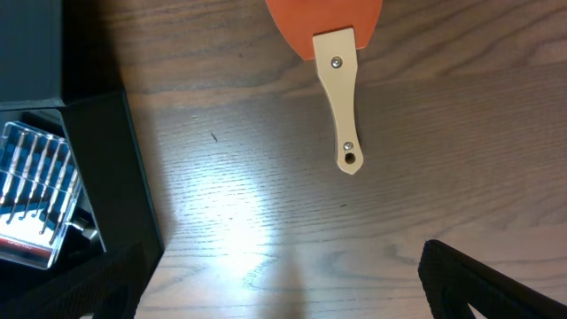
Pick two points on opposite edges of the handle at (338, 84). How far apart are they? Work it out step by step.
Physical size ≈ 12.5 cm
Edges: (332, 32), (350, 173)
Apparent size = √((350 - 332)² + (173 - 32)²) = 142 px
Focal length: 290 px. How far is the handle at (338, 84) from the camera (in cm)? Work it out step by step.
Depth = focal length × physical size / apparent size = 290 × 12.5 / 142 = 25.5 cm
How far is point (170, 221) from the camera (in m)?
0.308
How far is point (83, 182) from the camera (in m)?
0.202
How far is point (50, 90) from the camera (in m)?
0.181
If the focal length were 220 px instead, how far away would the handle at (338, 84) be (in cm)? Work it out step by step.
Depth = focal length × physical size / apparent size = 220 × 12.5 / 142 = 19.4 cm
